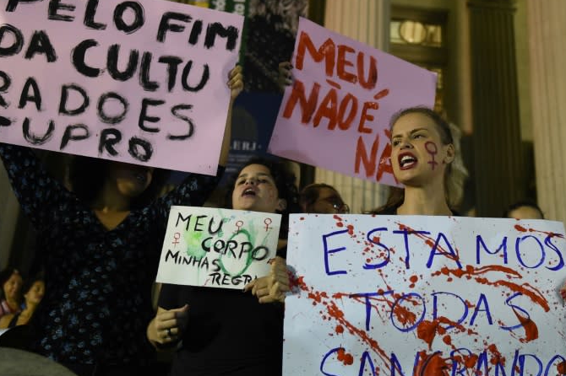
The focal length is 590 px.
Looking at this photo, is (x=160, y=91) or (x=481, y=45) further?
(x=481, y=45)

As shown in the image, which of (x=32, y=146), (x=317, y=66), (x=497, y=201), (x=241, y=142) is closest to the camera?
(x=32, y=146)

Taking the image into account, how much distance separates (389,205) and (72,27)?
1.83m

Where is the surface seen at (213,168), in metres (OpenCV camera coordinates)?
(-0.33, -0.09, 2.79)

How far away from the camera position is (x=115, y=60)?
2979 mm

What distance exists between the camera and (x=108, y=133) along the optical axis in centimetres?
283

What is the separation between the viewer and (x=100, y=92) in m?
2.91

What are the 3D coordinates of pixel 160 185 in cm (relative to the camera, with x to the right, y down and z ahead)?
(-64, -1, 308)

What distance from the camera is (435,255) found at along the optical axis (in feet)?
6.89

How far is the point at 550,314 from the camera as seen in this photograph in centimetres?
202

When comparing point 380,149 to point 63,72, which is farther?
point 380,149

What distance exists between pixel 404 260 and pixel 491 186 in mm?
12866

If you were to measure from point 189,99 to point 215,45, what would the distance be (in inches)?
13.0

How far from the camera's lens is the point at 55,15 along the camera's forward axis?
3038 millimetres

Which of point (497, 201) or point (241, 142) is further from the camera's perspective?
point (497, 201)

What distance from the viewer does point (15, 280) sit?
6612 millimetres

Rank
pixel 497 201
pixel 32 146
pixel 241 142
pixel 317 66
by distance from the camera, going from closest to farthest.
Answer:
pixel 32 146, pixel 317 66, pixel 241 142, pixel 497 201

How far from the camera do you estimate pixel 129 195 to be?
2.89m

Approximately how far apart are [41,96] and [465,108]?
13500 mm

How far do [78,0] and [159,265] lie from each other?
4.83 ft

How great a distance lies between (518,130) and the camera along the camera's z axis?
14.6 m

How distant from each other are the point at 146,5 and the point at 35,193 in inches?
44.7

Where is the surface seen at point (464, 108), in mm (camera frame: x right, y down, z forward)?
(4569, -2013, 15009)
